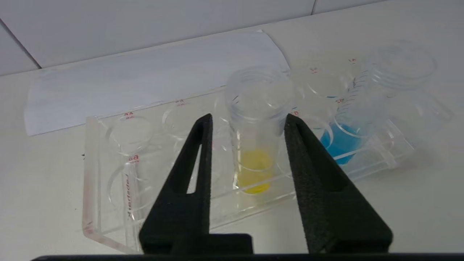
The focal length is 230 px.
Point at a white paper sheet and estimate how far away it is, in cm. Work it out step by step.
Pixel: (107, 85)
Opposite edges: (26, 105), (278, 48)
Size in the image = √((278 − 26)² + (105 − 48)²) = 258 px
Physical size ≈ 30.5 cm
Distance from the camera = focal length × physical size ÷ size in the image = 230 × 30.5 ÷ 258 = 27.2 cm
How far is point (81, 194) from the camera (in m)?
0.204
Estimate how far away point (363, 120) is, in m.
0.145
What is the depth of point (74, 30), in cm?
28.1
